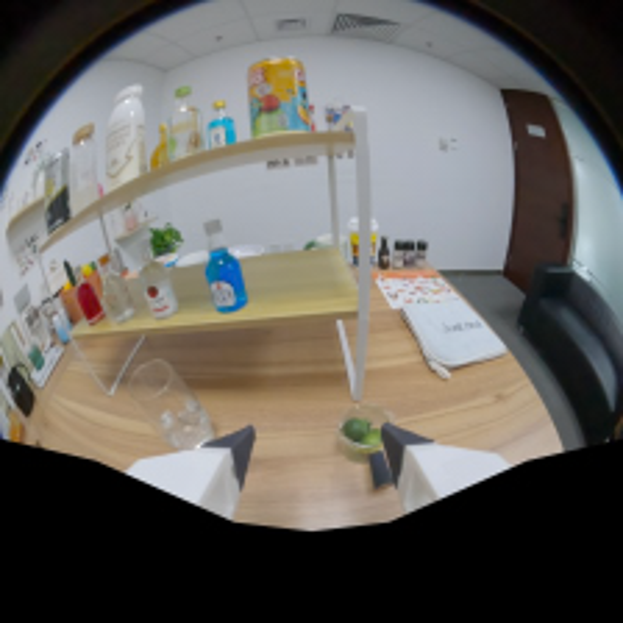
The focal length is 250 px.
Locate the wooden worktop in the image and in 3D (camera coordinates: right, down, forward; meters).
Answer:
(279, 418), at (-0.045, 0.148, 0.318)

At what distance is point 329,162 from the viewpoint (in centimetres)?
32.4

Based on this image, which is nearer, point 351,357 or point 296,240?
point 351,357

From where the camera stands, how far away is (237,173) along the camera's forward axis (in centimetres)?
166.2

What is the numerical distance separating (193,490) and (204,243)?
2.233m

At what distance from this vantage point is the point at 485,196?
174.1 centimetres

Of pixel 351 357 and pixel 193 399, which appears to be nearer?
pixel 193 399

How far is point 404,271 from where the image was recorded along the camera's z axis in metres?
0.683

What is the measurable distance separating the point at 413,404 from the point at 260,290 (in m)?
0.266

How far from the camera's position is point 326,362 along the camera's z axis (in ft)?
1.327

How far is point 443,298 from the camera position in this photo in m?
0.541

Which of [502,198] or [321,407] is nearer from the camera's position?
[321,407]

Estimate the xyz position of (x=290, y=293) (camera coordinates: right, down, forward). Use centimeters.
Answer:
(-2.5, -2.3, 28.4)

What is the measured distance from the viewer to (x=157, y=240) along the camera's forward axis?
1249 mm

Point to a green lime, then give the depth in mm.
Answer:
(360,432), 244 mm

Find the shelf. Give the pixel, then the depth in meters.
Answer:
(265, 285), 0.308 meters

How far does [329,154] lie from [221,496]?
375 mm

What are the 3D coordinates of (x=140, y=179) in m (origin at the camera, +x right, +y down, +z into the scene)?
(-0.158, -0.124, 0.154)

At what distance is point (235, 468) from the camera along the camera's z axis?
0.091 metres

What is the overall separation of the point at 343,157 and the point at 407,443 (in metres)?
2.025

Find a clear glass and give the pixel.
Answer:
(171,404)
